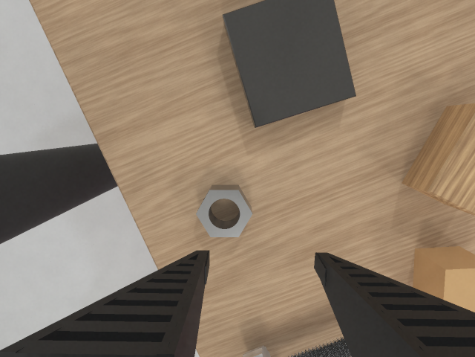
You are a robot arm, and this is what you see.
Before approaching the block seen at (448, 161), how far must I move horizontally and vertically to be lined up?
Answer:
Right 0.138 m and up 0.031 m
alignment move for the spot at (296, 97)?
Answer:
Right 0.033 m and up 0.075 m
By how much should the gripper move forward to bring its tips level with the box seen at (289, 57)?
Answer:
0.103 m
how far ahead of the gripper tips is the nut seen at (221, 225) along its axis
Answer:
0.110 m
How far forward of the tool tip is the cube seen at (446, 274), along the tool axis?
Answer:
0.083 m
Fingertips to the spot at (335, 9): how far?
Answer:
0.178 m
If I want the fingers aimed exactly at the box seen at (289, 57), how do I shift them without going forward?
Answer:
Right 0.027 m and up 0.102 m
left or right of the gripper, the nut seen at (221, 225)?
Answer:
Left
